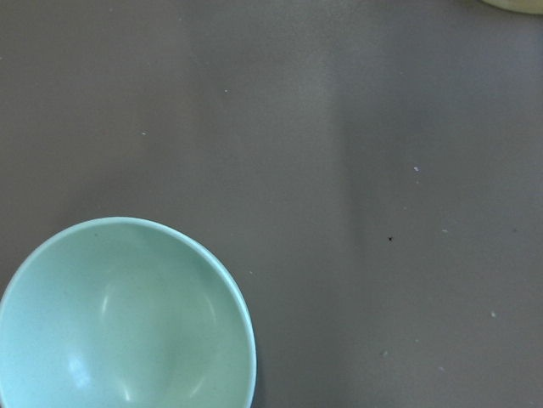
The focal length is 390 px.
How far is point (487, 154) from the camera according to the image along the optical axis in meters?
0.224

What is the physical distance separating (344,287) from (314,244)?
0.102 ft

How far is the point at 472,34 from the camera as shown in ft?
0.742

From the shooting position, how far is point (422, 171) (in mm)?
228

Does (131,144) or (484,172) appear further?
(131,144)

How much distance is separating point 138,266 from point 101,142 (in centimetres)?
8.2

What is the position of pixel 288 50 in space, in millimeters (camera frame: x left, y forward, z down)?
(-9, 237, -92)

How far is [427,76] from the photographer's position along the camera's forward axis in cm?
22.9

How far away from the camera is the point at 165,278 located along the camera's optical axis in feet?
0.783

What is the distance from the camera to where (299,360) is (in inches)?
9.19

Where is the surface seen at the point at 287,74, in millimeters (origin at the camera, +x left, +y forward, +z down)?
(-9, 237, -77)

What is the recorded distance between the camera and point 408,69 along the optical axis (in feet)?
0.753

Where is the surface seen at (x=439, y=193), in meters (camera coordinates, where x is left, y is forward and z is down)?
(-0.096, 0.227, -0.005)

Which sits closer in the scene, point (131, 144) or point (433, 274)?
point (433, 274)

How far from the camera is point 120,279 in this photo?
241 millimetres

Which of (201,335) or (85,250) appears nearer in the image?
(85,250)

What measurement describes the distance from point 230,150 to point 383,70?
102 mm

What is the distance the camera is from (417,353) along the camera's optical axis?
0.226 m

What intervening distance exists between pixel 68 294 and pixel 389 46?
23.6 cm

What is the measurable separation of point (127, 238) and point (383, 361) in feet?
0.530

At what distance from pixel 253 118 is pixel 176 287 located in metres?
0.113
